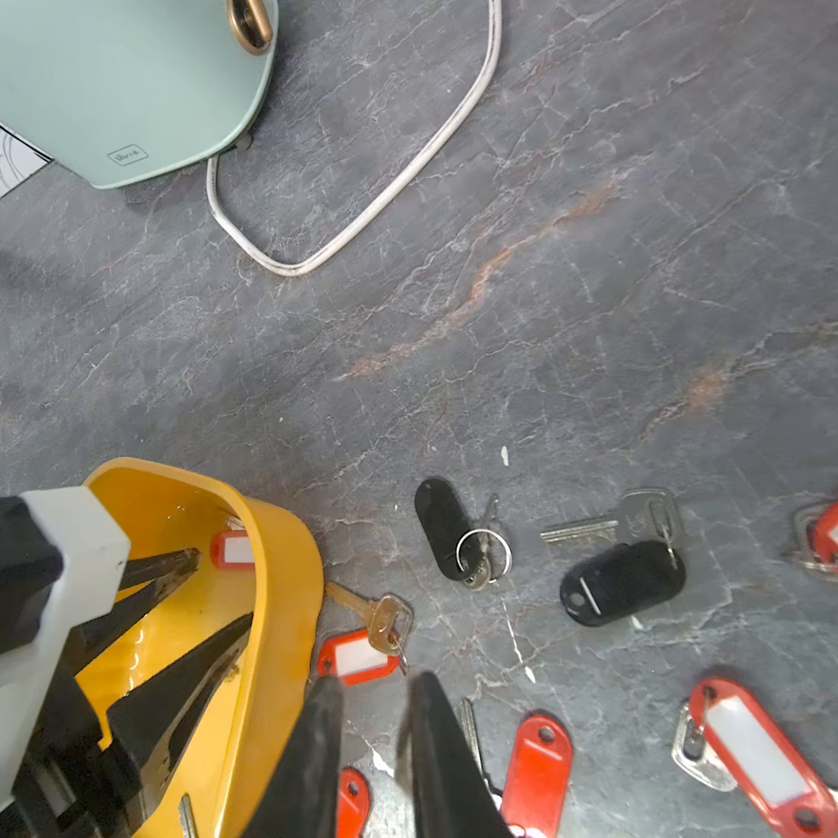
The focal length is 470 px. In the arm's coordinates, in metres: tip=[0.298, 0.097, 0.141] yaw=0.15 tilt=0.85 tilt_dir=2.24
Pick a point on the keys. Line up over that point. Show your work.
Keys: pixel (621, 580)
Going straight down, the gripper lands at: (528, 607)
Error right in the image ≈ 0.039 m
Error up in the image ≈ 0.012 m
Image right, in the arm's axes = (cos(yaw), sin(yaw)) = (cos(0.15), sin(0.15)) = (0.989, 0.149)
Image up, in the arm's axes = (-sin(yaw), cos(yaw)) = (-0.149, 0.989)
Move = error right * image right + error up * image up = 0.039 * (0.989, 0.149) + 0.012 * (-0.149, 0.989) = (0.037, 0.018) m
Target = tip + move = (0.298, 0.097) + (0.037, 0.018) = (0.335, 0.115) m
Length of the move = sqrt(0.037^2 + 0.018^2) = 0.041 m
Lined up before moving (within 0.02 m)? 0.041 >= 0.02, so no
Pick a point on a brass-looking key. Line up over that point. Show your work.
Brass-looking key: pixel (383, 623)
Going straight down, the gripper lands at: (528, 607)
Error right in the image ≈ -0.072 m
Error up in the image ≈ -0.011 m
Image right, in the arm's axes = (cos(yaw), sin(yaw)) = (cos(0.15), sin(0.15)) = (0.989, 0.149)
Image up, in the arm's axes = (-sin(yaw), cos(yaw)) = (-0.149, 0.989)
Move = error right * image right + error up * image up = -0.072 * (0.989, 0.149) + (-0.011) * (-0.149, 0.989) = (-0.070, -0.022) m
Target = tip + move = (0.298, 0.097) + (-0.070, -0.022) = (0.228, 0.075) m
Length of the move = sqrt((-0.070)^2 + (-0.022)^2) = 0.073 m
Lined up before moving (within 0.02 m)? 0.073 >= 0.02, so no
